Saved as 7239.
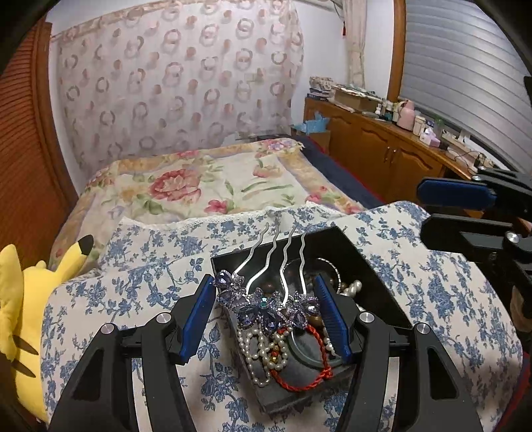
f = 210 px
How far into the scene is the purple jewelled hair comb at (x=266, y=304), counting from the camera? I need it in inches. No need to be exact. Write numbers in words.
Four inches
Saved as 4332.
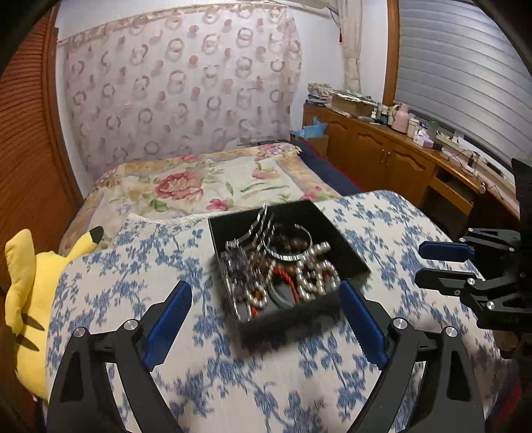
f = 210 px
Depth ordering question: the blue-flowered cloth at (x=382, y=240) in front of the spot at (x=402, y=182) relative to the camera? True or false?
True
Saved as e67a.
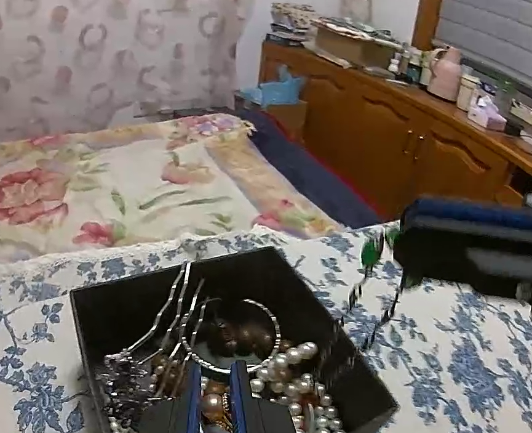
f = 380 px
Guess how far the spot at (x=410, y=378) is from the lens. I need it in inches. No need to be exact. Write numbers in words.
Nine inches
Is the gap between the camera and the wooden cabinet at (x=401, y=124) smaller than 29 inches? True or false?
False
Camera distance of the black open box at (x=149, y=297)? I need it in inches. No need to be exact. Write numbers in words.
Eight inches
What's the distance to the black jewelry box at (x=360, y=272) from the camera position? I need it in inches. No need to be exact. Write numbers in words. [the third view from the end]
Seven inches
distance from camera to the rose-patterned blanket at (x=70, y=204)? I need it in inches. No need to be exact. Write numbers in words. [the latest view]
Thirty-two inches
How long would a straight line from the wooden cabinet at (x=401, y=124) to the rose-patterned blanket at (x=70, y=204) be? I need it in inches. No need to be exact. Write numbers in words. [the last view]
Forty-nine inches
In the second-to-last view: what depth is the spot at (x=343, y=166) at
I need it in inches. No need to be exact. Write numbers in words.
Sixty-six inches
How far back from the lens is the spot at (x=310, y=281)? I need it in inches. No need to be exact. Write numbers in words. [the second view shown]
Nine inches
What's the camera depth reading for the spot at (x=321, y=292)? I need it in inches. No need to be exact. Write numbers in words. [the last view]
Twelve inches
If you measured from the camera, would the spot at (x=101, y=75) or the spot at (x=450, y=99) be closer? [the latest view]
The spot at (x=450, y=99)
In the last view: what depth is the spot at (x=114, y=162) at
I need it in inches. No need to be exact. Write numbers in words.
Forty-one inches
